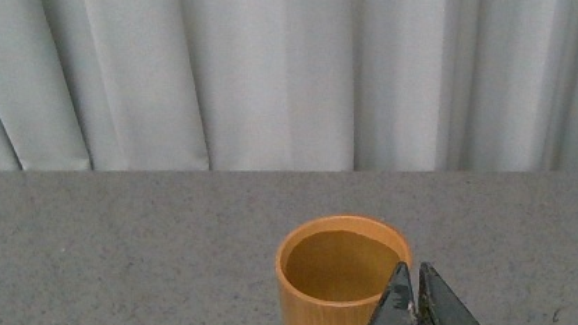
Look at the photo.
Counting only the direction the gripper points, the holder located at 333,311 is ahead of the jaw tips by 15 centimeters.
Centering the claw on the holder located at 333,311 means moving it 2 centimeters left and 16 centimeters down.
